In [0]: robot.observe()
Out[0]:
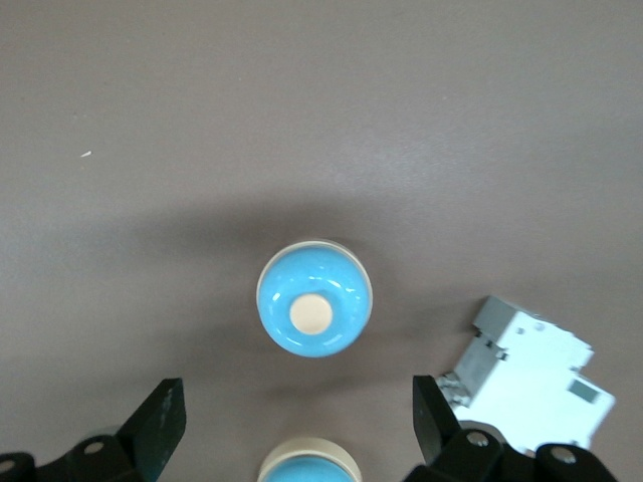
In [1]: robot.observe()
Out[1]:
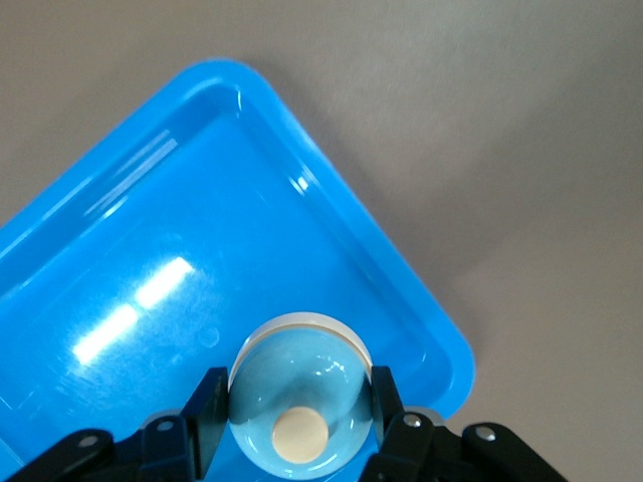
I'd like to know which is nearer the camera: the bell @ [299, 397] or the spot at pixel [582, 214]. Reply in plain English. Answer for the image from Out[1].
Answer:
Looks like the bell @ [299, 397].
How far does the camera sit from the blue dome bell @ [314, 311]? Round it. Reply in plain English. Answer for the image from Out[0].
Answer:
About 18 cm from the camera.
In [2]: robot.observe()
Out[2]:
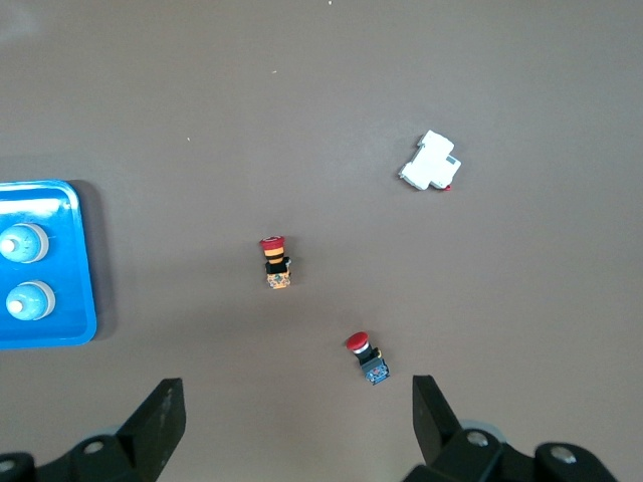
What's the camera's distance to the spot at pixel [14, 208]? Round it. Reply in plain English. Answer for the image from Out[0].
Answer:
Its depth is about 22 cm.
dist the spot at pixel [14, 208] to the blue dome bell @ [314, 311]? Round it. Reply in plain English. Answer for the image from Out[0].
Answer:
They're about 19 cm apart.
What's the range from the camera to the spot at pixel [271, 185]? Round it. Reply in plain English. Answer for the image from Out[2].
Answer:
About 60 cm from the camera.
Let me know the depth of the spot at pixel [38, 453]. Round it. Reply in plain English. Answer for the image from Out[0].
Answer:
I'd estimate 24 cm.
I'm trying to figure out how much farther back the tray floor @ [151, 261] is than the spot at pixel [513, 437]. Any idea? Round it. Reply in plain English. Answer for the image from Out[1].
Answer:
Close to 16 cm.
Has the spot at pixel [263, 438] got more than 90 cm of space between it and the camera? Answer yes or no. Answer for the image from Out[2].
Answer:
no
